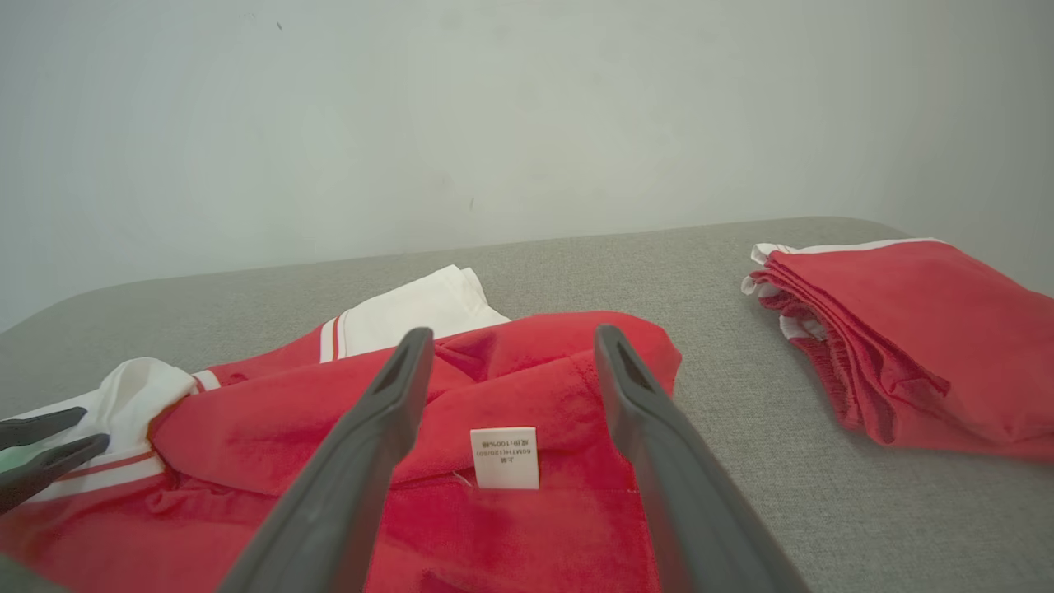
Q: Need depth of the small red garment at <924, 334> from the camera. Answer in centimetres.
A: about 18.7 centimetres
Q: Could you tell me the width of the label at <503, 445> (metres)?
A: about 0.026 metres
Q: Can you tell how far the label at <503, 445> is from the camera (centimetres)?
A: about 16.4 centimetres
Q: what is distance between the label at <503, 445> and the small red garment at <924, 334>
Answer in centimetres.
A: about 20.9 centimetres
